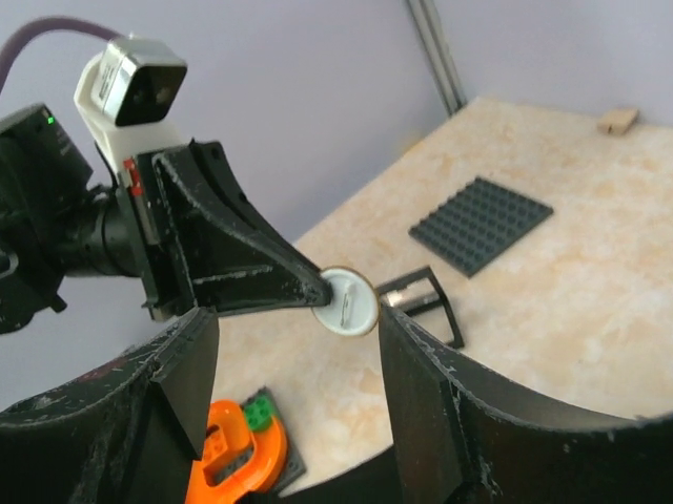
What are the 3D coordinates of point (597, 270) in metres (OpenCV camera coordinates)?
(0.259, 0.018, 0.466)

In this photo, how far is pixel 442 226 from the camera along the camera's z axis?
0.604 metres

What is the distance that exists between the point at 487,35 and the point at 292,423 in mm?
617

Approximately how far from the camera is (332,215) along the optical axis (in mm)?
765

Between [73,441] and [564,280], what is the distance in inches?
19.53

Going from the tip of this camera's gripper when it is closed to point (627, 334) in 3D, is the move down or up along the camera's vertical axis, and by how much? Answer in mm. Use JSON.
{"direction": "down", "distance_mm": 51}

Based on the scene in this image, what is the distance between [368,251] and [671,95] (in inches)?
15.52

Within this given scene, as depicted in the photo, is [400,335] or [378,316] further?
[378,316]

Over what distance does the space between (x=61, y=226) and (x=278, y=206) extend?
0.515 meters

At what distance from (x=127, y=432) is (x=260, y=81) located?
27.21 inches

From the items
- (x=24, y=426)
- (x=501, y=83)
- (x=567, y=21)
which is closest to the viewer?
(x=24, y=426)

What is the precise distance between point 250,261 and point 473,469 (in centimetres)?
20.5

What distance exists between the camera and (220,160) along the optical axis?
0.274 meters

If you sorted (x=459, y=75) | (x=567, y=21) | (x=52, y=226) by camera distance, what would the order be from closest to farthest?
1. (x=52, y=226)
2. (x=567, y=21)
3. (x=459, y=75)

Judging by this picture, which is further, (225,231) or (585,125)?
(585,125)

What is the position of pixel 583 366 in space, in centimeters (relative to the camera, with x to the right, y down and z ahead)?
(21.4, 10.0, 40.6)

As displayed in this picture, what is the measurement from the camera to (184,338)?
0.109 meters

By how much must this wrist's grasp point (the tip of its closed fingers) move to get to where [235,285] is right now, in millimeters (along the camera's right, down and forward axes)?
(-47, -2, 117)

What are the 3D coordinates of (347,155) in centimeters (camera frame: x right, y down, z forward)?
(1.8, -17.1, 81.2)

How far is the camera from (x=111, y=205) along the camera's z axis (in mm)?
272

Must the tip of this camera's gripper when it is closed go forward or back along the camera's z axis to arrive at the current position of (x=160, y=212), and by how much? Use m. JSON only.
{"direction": "forward", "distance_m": 0.096}

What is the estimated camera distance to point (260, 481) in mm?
438

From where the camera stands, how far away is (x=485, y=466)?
0.063m

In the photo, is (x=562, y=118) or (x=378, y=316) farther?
(x=562, y=118)

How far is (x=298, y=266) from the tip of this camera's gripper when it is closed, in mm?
105

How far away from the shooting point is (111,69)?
0.753 ft

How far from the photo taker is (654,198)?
1.622ft
